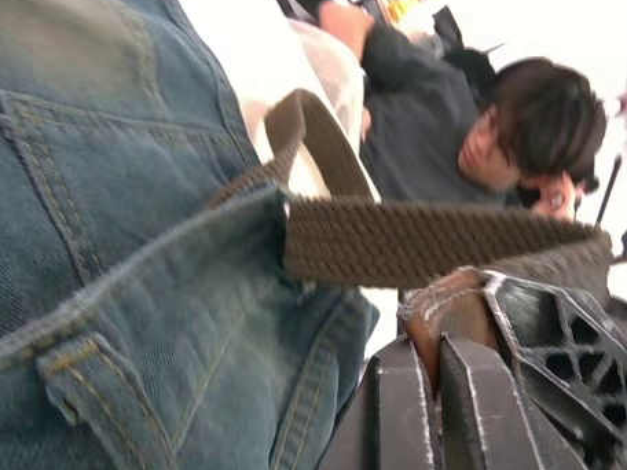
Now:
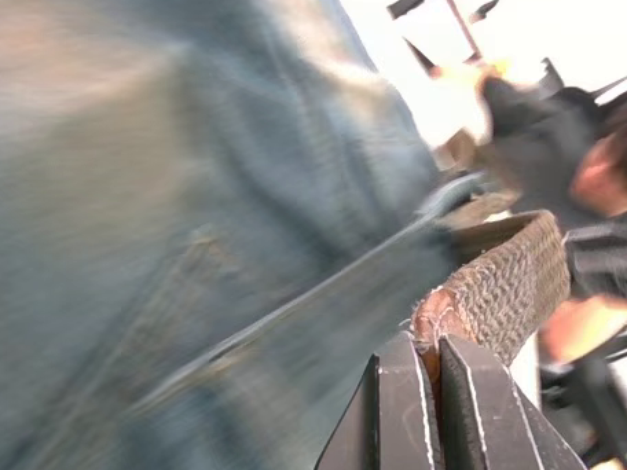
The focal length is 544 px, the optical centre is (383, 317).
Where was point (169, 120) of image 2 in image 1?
out of view
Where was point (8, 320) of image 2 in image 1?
out of view
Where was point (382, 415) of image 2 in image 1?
on the gripper
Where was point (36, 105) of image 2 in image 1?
out of view
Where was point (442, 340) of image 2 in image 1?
on the gripper
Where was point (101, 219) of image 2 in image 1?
out of view
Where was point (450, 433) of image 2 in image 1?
on the gripper
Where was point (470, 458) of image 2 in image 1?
on the gripper
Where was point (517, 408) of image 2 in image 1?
on the gripper
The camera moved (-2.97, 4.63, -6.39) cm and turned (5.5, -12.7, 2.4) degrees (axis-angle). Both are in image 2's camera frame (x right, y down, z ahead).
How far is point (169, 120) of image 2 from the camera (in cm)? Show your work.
In image 1: out of view, so can't triangulate
Depth by eye: about 17.0 cm
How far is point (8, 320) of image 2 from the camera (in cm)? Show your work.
In image 1: out of view, so can't triangulate
Depth by eye: about 10.7 cm
